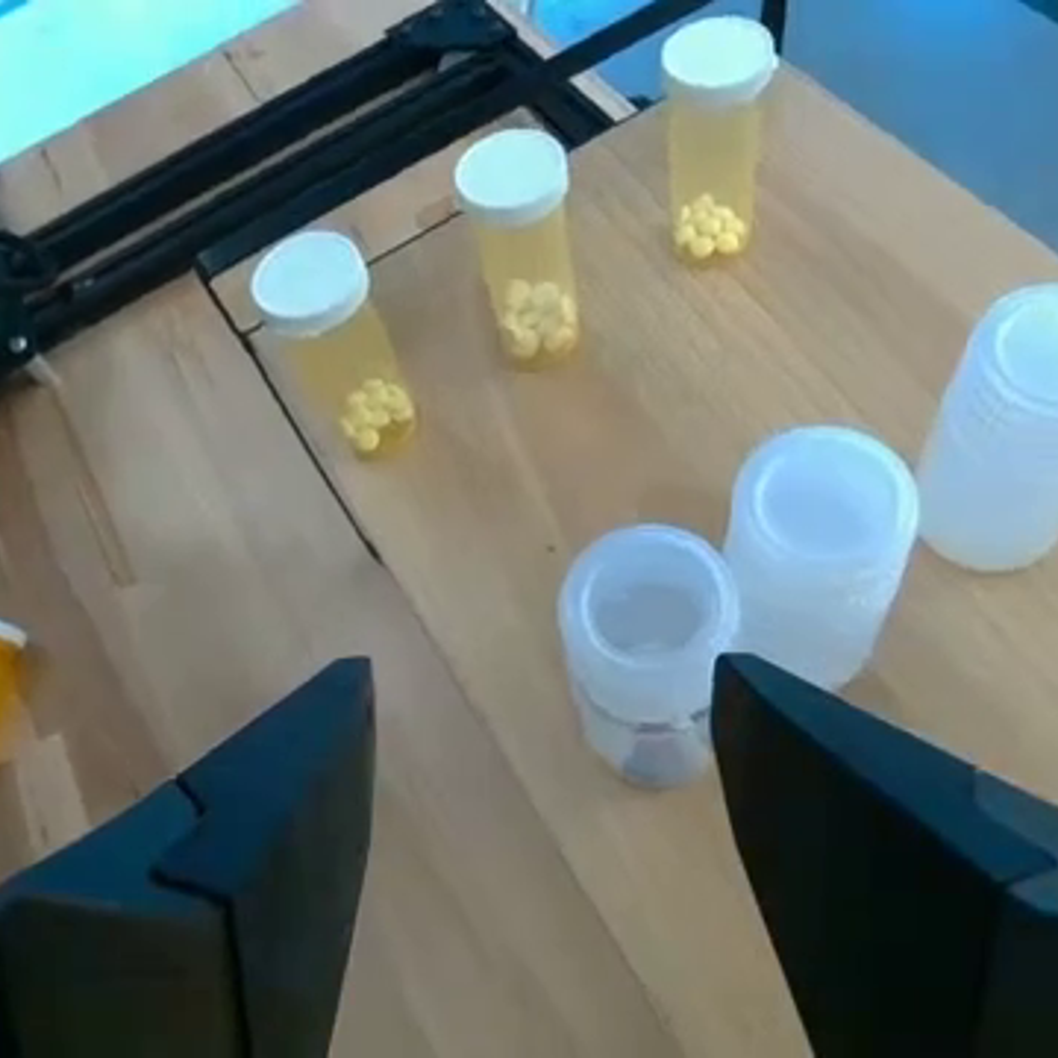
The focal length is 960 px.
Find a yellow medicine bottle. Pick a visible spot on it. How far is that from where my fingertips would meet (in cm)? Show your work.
Where the fingertips would meet: at (559, 693), depth ~ 10.9 cm
Yellow medicine bottle: at (321, 318), depth ~ 21.9 cm
Ahead = object depth - fingertip depth = 21.9 - 10.9 = 11.0 cm
Right of the fingertips ~ -4.4 cm
Down from the fingertips ~ -6.7 cm
Distance = sqrt(ahead**2 + right**2 + down**2) = sqrt(11.0**2 + (-4.4)**2 + (-6.7)**2) = 13.6 cm
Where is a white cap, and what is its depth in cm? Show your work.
Location: (512, 166)
Edges: (456, 177), (568, 177)
Apparent size = 568 - 456 = 112 px
True size ~ 2.6 cm
Depth = focal length * true size / apparent size = 960 * 2.6 / 112 = 22.3 cm
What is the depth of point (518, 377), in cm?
27.1
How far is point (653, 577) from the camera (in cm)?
16.6
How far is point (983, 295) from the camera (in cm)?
25.4
